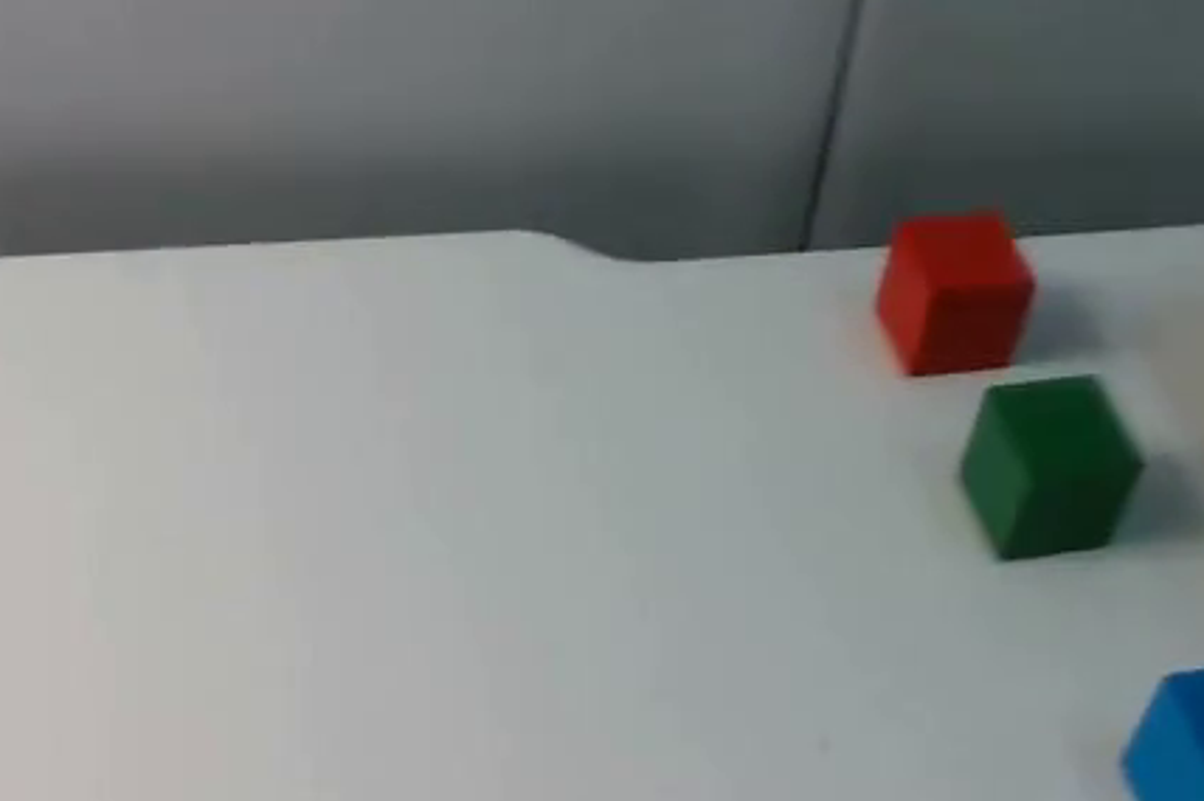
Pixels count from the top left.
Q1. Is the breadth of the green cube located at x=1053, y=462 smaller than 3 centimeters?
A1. No

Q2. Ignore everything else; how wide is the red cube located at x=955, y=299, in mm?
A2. Roughly 71 millimeters

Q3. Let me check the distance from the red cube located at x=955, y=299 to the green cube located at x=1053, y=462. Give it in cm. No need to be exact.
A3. Roughly 11 centimeters

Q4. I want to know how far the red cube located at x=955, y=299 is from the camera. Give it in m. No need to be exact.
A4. Roughly 0.73 meters

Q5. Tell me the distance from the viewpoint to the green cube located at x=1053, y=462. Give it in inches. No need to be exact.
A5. Roughly 26 inches

